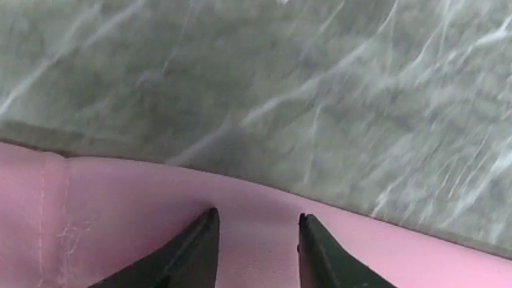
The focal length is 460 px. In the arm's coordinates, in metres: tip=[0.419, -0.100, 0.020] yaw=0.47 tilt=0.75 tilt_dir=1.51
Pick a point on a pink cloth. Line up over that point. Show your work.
Pink cloth: pixel (49, 222)
Going straight down, the gripper lands at: (246, 214)
Gap right in the image ≈ -0.061 m
Gap up in the image ≈ 0.006 m
Image right, in the arm's axes = (cos(yaw), sin(yaw)) = (cos(0.47), sin(0.47)) = (0.892, 0.453)
Image up, in the arm's axes = (-sin(yaw), cos(yaw)) = (-0.453, 0.892)
Move = gap right * image right + gap up * image up = -0.061 * (0.892, 0.453) + 0.006 * (-0.453, 0.892) = (-0.057, -0.022) m
Goal = tip + move = (0.419, -0.100) + (-0.057, -0.022) = (0.362, -0.122) m
Length of the move = sqrt((-0.057)^2 + (-0.022)^2) = 0.061 m
Lined up before moving (within 0.02 m)? 0.061 >= 0.02, so no
